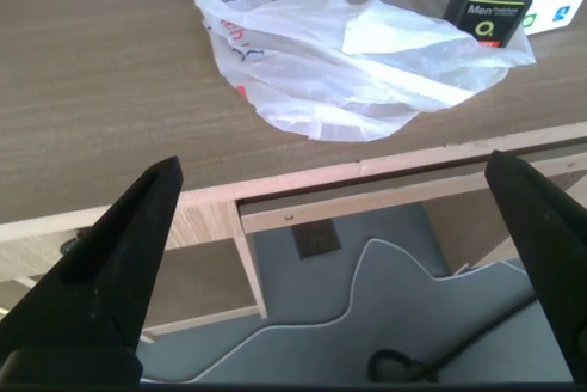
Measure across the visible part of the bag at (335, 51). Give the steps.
True size ≈ 31.2 cm
Edge pixels: (212, 51), (531, 51)
Apparent size = 531 − 212 = 319 px
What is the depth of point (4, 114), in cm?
36.9
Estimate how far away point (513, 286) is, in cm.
105.8
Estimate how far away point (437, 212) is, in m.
1.07
